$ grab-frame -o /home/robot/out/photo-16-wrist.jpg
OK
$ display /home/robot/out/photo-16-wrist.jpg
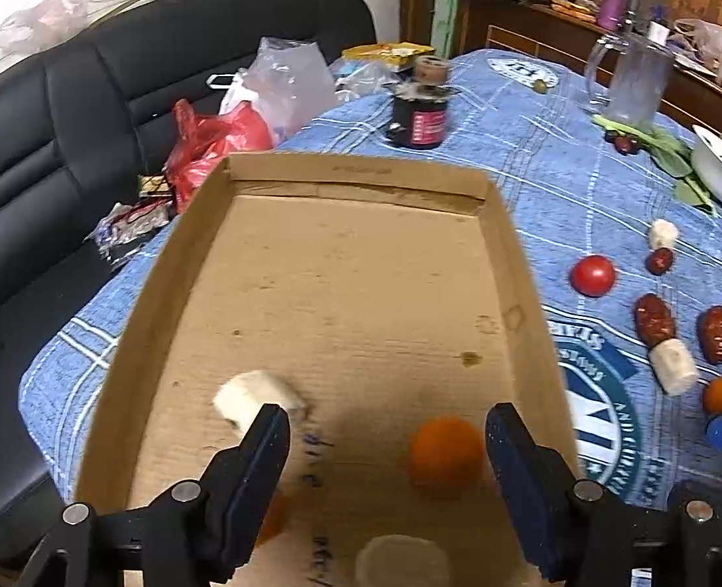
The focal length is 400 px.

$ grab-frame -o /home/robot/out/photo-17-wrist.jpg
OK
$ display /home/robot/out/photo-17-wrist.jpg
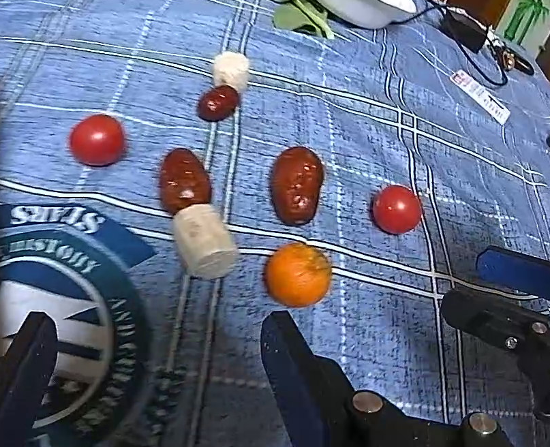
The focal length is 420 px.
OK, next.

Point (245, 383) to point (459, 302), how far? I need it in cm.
10.1 centimetres.
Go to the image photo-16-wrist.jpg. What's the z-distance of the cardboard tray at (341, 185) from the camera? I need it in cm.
29.8 centimetres.
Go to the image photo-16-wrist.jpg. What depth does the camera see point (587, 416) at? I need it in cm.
19.6 centimetres.
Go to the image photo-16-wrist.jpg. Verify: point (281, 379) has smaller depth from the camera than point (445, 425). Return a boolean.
False
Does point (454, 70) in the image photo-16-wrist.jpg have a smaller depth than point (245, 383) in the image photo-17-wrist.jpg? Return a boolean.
False
